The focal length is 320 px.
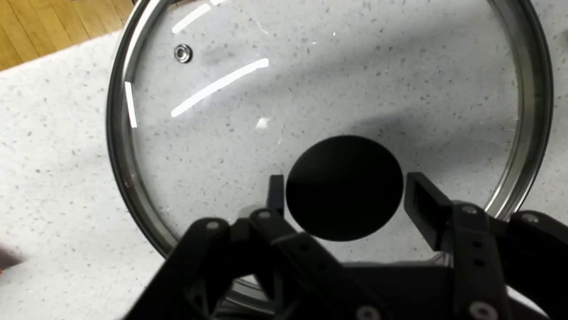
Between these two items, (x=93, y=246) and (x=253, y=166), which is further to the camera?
(x=93, y=246)

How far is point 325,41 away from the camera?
0.643 feet

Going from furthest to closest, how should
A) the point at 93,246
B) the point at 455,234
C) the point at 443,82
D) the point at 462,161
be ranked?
1. the point at 93,246
2. the point at 462,161
3. the point at 443,82
4. the point at 455,234

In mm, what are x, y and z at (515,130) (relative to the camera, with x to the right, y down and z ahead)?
(154, -17, 219)

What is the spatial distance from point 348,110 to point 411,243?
0.120m

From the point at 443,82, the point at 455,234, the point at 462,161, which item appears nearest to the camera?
the point at 455,234

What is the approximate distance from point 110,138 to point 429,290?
0.199m

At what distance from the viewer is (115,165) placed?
213 millimetres

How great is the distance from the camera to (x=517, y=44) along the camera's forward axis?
0.198 m

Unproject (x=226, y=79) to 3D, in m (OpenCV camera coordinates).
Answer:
(-0.038, -0.048, 0.203)

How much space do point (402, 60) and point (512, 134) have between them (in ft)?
0.311

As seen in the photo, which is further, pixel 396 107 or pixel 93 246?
pixel 93 246

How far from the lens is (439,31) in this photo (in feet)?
0.640

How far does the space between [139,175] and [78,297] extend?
0.424 ft

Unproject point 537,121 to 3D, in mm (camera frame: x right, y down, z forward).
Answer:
(164, -23, 213)

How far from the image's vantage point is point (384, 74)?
0.204m

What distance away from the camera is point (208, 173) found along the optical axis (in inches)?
8.91

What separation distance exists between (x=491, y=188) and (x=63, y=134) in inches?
11.80

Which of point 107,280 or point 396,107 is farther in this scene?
point 107,280

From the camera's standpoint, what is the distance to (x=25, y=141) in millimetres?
216

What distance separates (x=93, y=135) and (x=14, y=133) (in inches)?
2.01

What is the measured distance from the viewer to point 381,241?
9.84 inches

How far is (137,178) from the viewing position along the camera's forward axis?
0.224 meters
